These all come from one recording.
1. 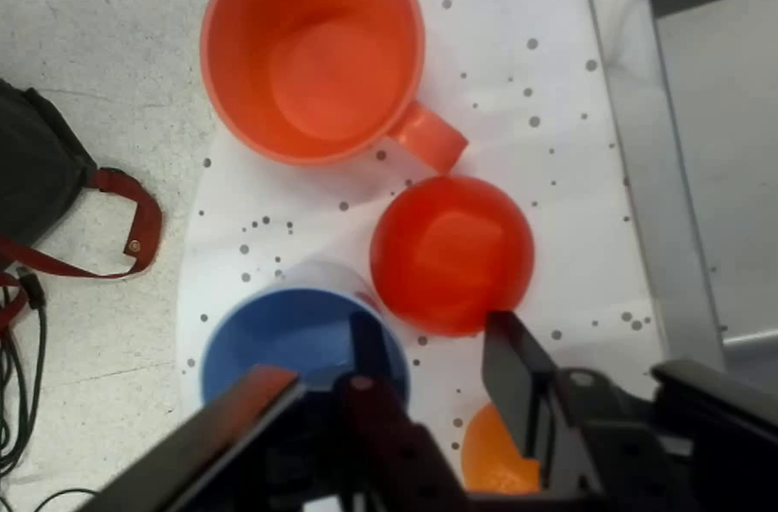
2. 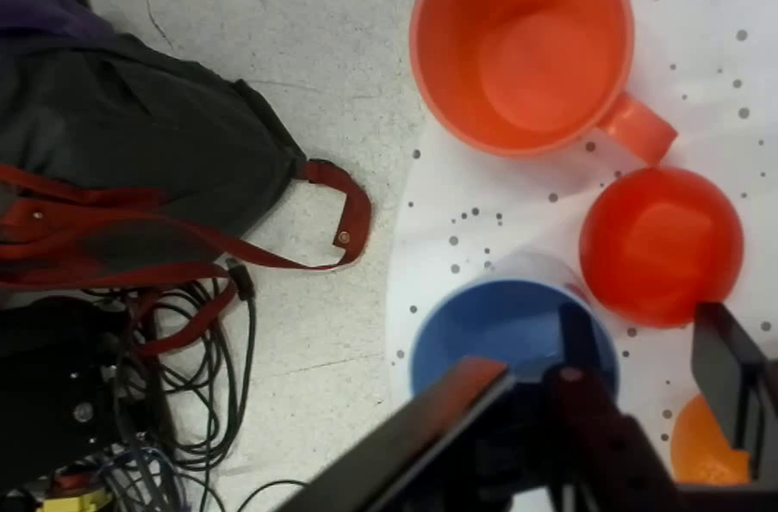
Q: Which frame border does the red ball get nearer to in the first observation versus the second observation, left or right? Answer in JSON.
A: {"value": "left"}
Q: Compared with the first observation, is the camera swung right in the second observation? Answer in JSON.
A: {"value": "no"}
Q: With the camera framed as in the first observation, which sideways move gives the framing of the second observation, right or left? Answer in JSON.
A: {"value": "left"}
